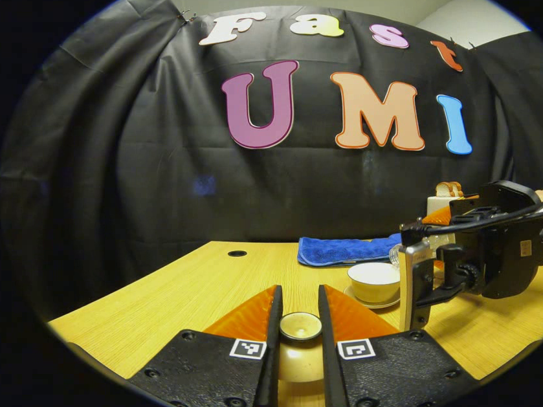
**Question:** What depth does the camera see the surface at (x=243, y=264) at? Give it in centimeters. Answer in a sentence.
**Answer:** Measured from the camera, the surface at (x=243, y=264) is 47 centimeters away.

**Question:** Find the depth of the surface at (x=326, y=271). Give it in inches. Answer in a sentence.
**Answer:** Looking through the camera, the surface at (x=326, y=271) is about 16 inches away.

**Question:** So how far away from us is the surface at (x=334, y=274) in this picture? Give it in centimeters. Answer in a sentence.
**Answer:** In this image, the depth of the surface at (x=334, y=274) is roughly 38 centimeters.

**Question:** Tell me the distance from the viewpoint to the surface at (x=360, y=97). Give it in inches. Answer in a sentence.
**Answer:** The distance from the camera to the surface at (x=360, y=97) is 21 inches.

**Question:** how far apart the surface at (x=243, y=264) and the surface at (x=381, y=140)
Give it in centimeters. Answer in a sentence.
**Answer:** The distance of the surface at (x=243, y=264) from the surface at (x=381, y=140) is about 57 centimeters.

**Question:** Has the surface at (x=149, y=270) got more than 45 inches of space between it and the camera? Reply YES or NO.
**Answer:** NO

